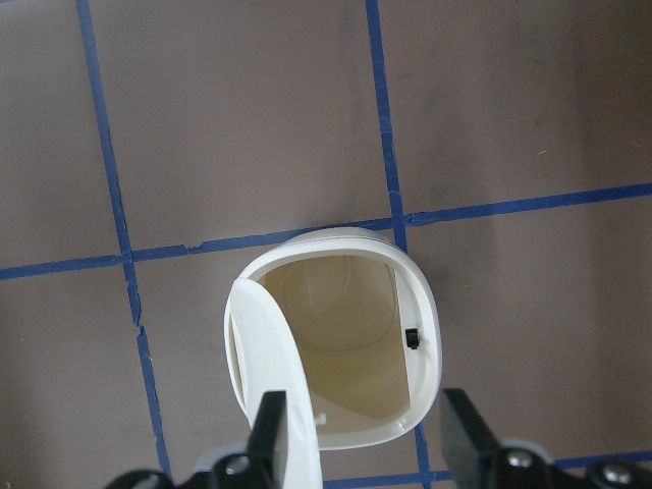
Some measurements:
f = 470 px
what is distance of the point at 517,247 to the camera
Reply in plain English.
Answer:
It's 0.395m away.
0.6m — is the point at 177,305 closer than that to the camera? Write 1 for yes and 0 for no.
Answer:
1
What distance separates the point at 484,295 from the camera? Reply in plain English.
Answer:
The camera is 0.402m from the point at 484,295.
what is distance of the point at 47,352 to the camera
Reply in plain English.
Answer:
It's roughly 0.432m from the lens.
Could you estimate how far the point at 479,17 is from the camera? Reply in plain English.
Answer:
The point at 479,17 sits about 0.372m away.
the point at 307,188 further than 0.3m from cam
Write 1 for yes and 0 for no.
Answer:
1
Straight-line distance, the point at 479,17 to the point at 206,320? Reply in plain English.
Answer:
approx 0.340m
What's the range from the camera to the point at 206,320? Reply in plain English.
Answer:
Close to 0.419m.
